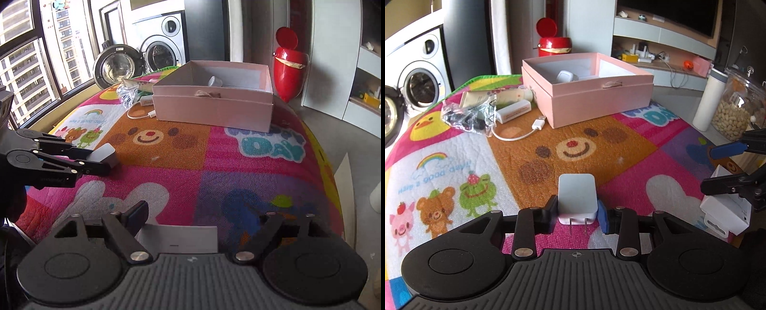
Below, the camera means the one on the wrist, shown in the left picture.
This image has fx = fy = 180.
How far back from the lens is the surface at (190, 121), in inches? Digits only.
12.0

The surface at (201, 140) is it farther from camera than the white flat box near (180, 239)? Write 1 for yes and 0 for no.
1

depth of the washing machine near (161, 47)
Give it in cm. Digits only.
142.7

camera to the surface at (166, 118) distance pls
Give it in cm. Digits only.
31.6

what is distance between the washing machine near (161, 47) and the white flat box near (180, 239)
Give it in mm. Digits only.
1702

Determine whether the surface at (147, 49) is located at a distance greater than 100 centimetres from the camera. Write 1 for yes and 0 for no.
1

